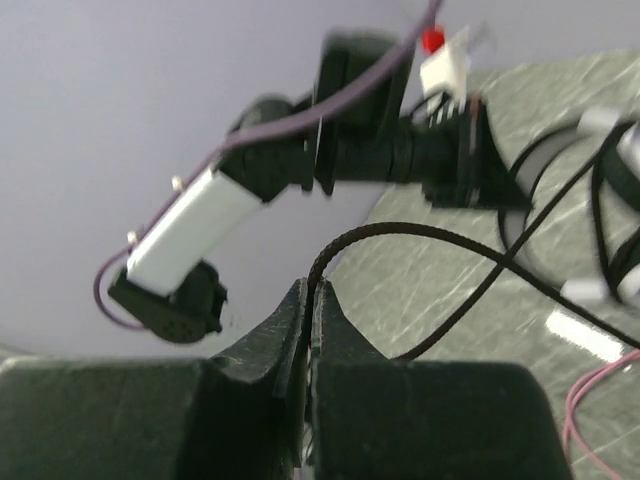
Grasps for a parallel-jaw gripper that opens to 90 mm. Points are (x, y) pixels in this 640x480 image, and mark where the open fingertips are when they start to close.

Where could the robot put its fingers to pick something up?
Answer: [[545, 206], [598, 170]]

